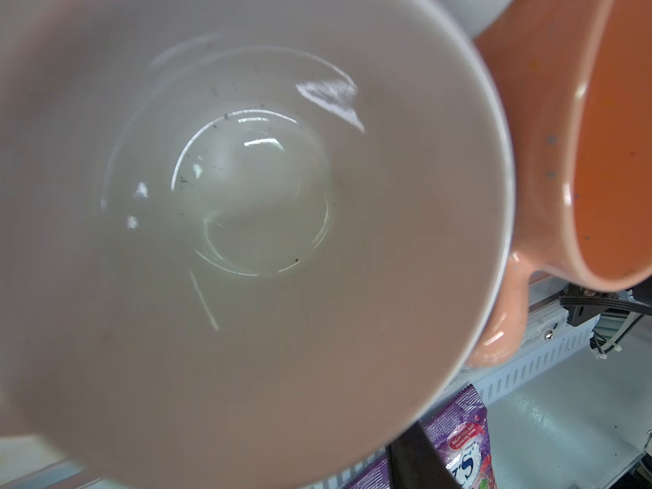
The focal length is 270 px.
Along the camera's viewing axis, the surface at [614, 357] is 0.334 m out.
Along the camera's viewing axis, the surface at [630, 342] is 0.336 m out.
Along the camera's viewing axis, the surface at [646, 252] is 0.078 m out.
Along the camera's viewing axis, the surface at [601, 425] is 0.398 m out.
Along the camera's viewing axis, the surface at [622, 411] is 0.411 m out.
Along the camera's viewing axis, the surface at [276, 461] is 0.063 m out.
